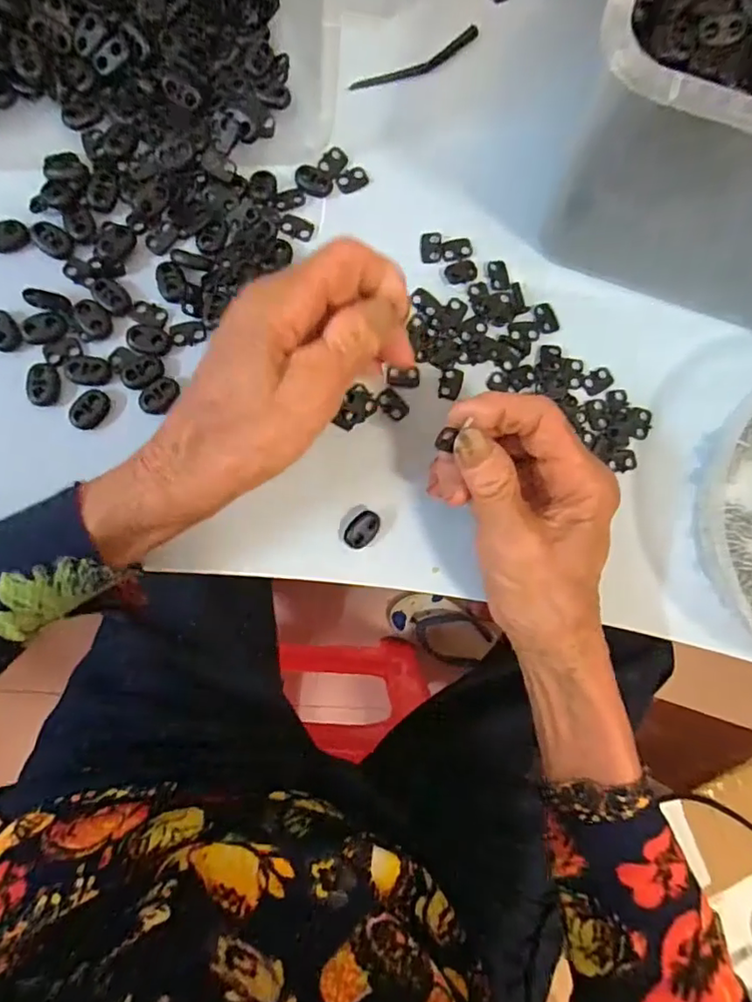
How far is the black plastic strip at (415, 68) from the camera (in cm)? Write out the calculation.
Opposite edges: (351, 91), (478, 30)
Physical span ≈ 8.4 cm
Apparent span = √((478 − 351)² + (91 − 30)²) = 141 px
Focal length ≈ 570 px
Distance from the camera = focal length × physical span ÷ apparent span = 570 × 8.4 ÷ 141 = 34.0 cm
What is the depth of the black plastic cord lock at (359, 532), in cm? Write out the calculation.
Opposite edges: (376, 513), (347, 546)
Physical span ≈ 2.3 cm
Apparent span = √((376 − 347)² + (546 − 513)²) = 44 px
Distance from the camera = focal length × physical span ÷ apparent span = 570 × 2.3 ÷ 44 = 29.8 cm
